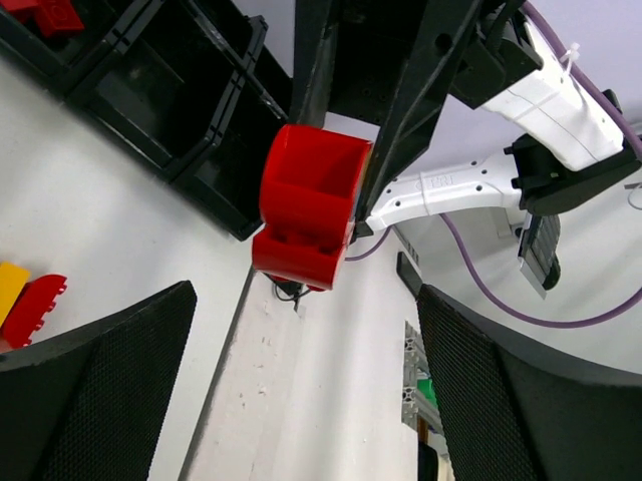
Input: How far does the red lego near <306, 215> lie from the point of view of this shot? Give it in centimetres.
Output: roughly 13.0cm
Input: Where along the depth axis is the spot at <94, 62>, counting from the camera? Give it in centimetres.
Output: roughly 34.1cm
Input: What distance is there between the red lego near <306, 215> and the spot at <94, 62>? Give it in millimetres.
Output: roughly 323mm
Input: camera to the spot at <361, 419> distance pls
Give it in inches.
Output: roughly 27.5in
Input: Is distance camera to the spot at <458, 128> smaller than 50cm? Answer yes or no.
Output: no
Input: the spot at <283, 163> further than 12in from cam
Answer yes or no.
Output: no
